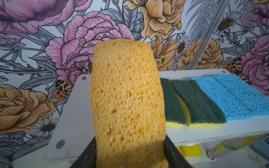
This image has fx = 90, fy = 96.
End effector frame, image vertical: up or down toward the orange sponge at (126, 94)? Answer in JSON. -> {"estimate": "up"}
